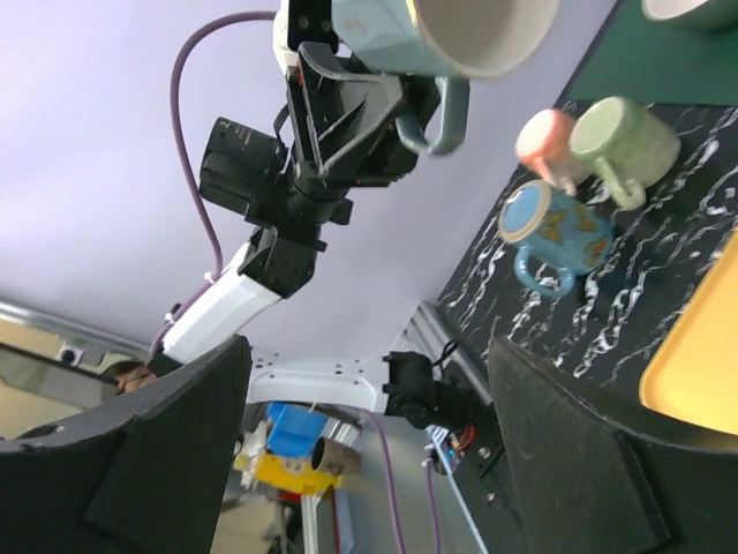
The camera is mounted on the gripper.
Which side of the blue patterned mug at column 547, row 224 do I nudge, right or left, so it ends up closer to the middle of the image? right
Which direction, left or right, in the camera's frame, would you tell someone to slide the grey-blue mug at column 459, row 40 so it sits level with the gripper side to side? left
